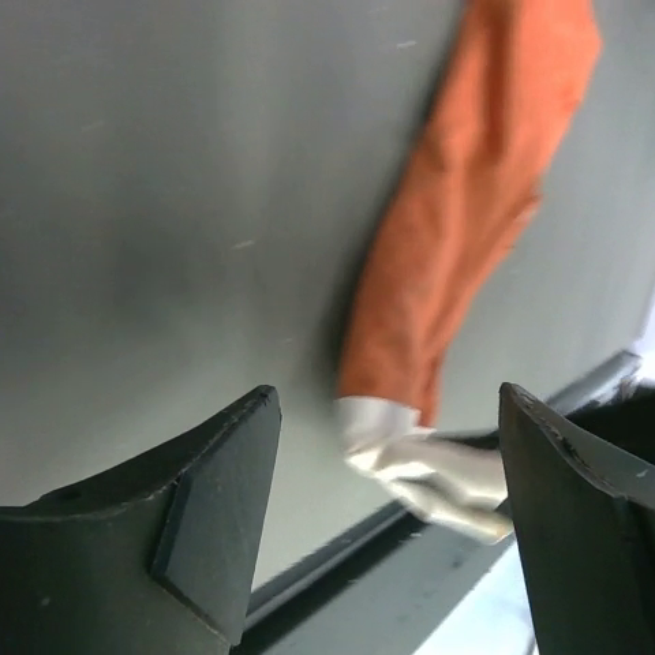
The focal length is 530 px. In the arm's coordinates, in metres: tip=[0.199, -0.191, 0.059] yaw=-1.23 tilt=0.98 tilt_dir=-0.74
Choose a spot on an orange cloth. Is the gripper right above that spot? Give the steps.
Orange cloth: at (527, 53)
Going straight down, the gripper lands at: (268, 345)
Gap right in the image ~ 0.125 m
Gap up in the image ~ 0.086 m
Image right, in the arm's axes = (cos(yaw), sin(yaw)) = (cos(-1.23), sin(-1.23)) = (0.334, -0.942)
Image up, in the arm's axes = (-sin(yaw), cos(yaw)) = (0.942, 0.334)
Move = gap right * image right + gap up * image up = 0.125 * (0.334, -0.942) + 0.086 * (0.942, 0.334) = (0.123, -0.089) m
Target = tip + move = (0.199, -0.191) + (0.123, -0.089) = (0.322, -0.280) m
Distance to move = sqrt(0.123**2 + (-0.089)**2) = 0.152 m
Lined up (within 0.02 m)? 0.152 >= 0.02, so no
